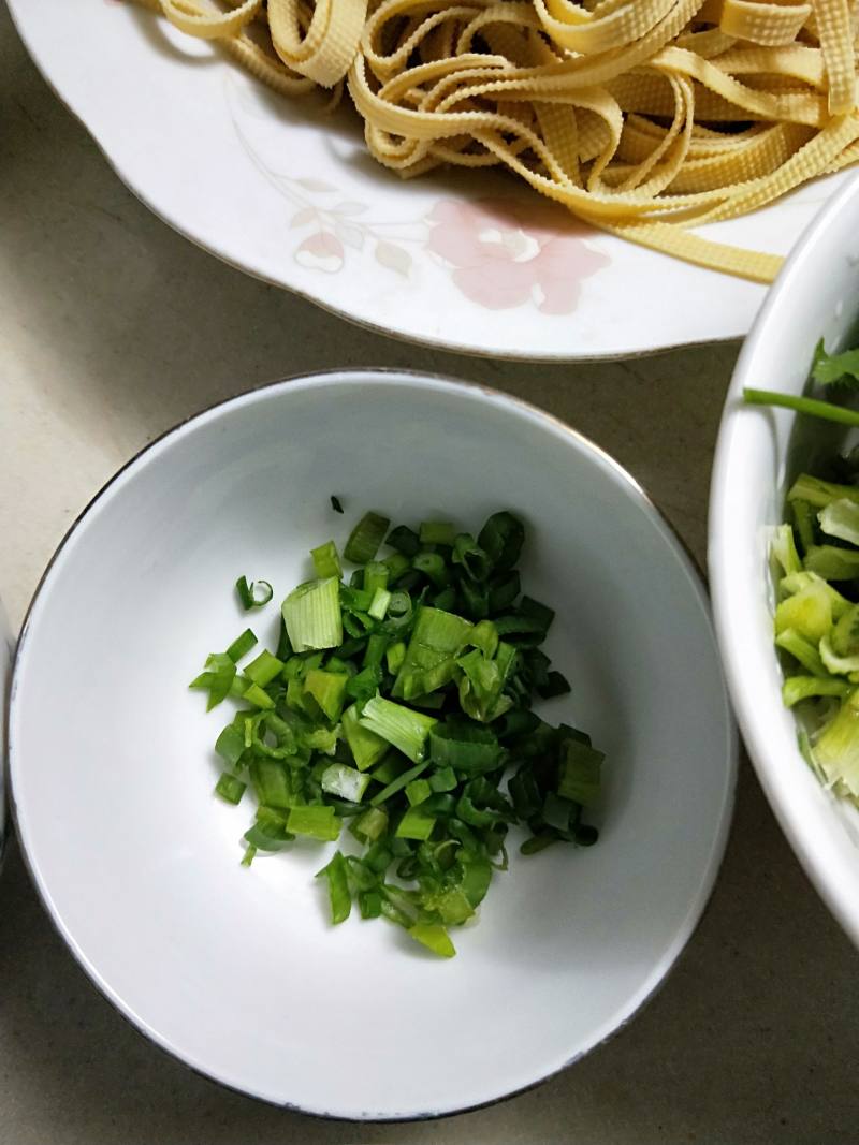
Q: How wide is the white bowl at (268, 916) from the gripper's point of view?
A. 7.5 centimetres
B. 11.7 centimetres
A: B
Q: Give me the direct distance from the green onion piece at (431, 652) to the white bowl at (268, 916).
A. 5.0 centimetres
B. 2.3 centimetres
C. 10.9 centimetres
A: A
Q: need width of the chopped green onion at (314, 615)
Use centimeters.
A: 1.0 centimetres
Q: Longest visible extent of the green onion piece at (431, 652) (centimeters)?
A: 1.6 centimetres
